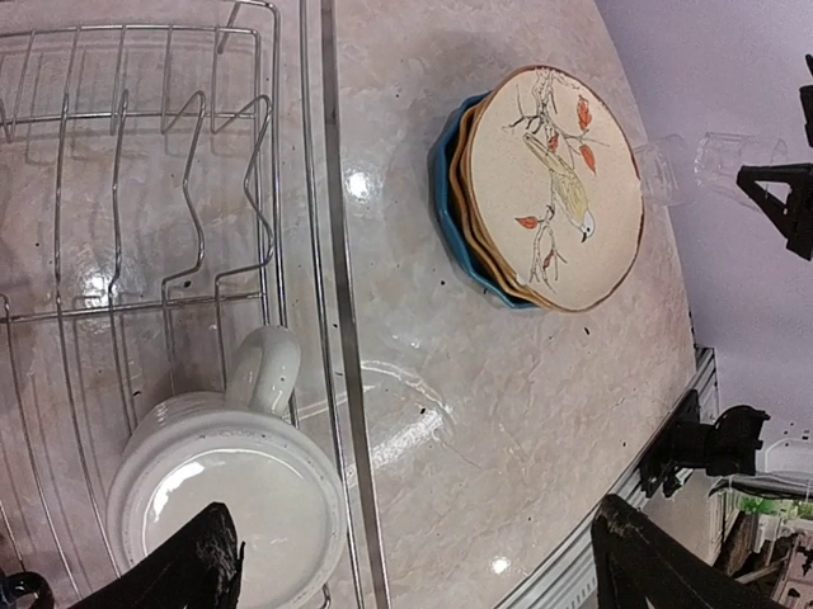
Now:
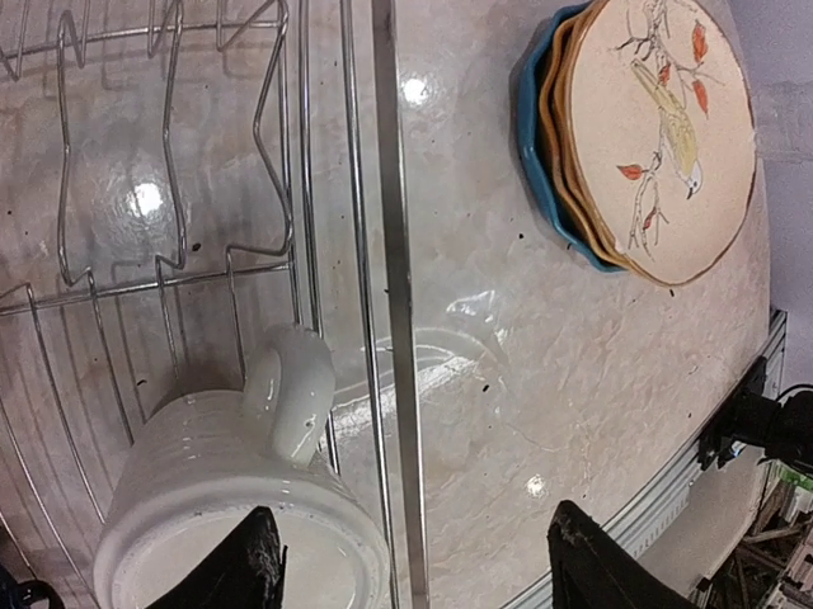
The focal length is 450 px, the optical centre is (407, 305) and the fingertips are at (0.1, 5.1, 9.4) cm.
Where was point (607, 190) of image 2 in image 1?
[508, 237]
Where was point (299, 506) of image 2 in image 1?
[276, 436]
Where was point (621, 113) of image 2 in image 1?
[516, 176]
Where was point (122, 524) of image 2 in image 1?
[131, 459]
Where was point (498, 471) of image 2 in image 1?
[443, 489]
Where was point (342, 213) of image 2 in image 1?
[299, 263]
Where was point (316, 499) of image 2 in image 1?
[289, 434]
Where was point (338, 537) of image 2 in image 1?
[305, 468]
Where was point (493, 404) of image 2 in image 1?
[431, 425]
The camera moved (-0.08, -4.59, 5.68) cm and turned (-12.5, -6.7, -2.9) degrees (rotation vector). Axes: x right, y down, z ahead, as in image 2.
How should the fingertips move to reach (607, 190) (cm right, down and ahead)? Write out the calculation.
Same point in image 1: (508, 237)
Lens distortion: too large to triangulate
Estimated depth ≈ 23.2 cm
Right of the camera ≈ 11.3 cm
Down from the camera ≈ -6.5 cm
From the fingertips = (right, down, depth) - fingertips = (11.3, -6.5, 23.2) - (0.1, 5.1, 9.4) = (11.2, -11.6, 13.8) cm
Between the fingers? no
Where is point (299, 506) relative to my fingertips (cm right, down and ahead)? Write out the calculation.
Same point in image 1: (276, 436)
Lens distortion: significant, but it mostly cancels in the depth
Corrected for the turn = (276, 436) rotated by (12.5, 6.7, 2.9) degrees = (332, 327)
Disparity in y = 327 - 506 = -179 px
Pixels from centre = 327 - 305 = 22 px
Depth = (focal length · move down - pixels from centre · move ahead) / disparity = (450 · (-4.59) - 22 · 5.68) / (-179) = (-2065.5 - 124.96) / (-179) = -2190.46 / (-179) = 12.2 cm
Right of the camera ≈ -3.3 cm
Down from the camera ≈ 6.0 cm
From the fingertips = (right, down, depth) - fingertips = (-3.3, 6.0, 12.2) - (0.1, 5.1, 9.4) = (-3.4, 0.9, 2.8) cm
Between the fingers? no
